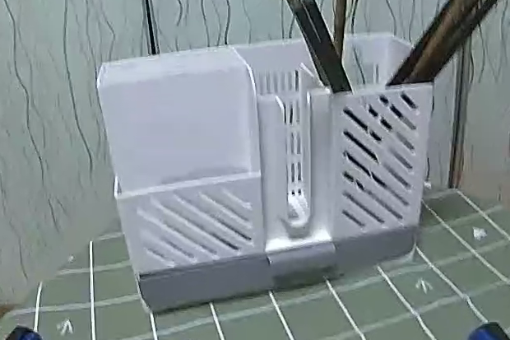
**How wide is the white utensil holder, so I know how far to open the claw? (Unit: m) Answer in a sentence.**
To fit around the white utensil holder, the fingers should spread 0.238 m.

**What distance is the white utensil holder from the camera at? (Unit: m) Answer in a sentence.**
From the viewpoint of this photo, the white utensil holder is 0.380 m away.

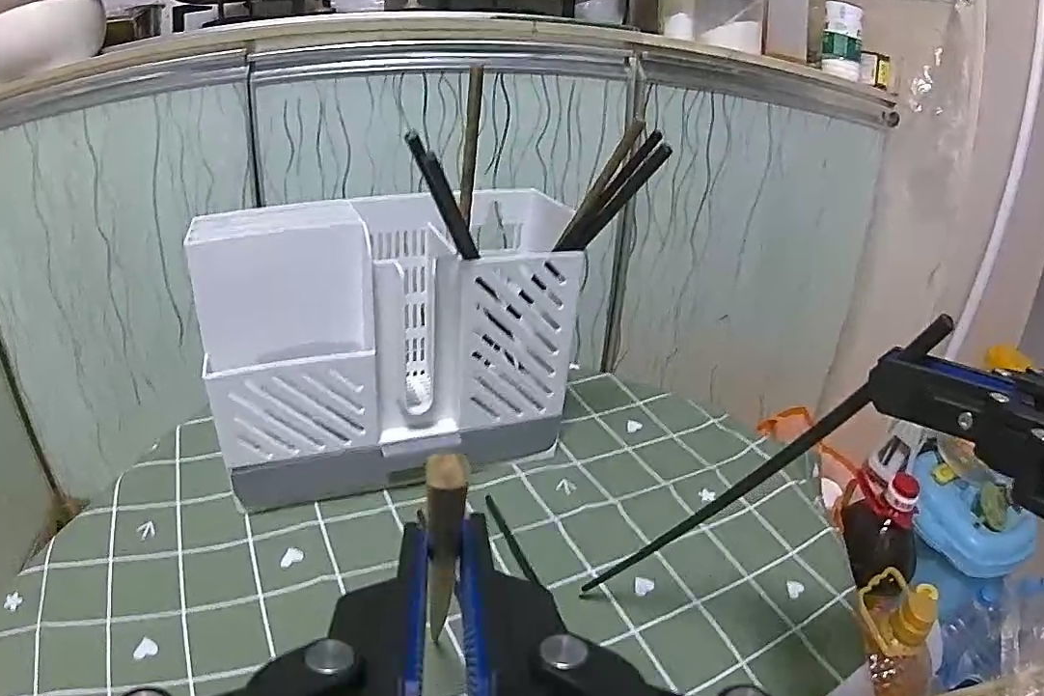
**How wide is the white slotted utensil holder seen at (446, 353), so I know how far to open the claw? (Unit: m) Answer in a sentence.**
To fit around the white slotted utensil holder seen at (446, 353), the fingers should spread 0.239 m.

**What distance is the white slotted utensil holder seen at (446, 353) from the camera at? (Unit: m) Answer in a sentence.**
From the viewpoint of this photo, the white slotted utensil holder seen at (446, 353) is 0.373 m away.

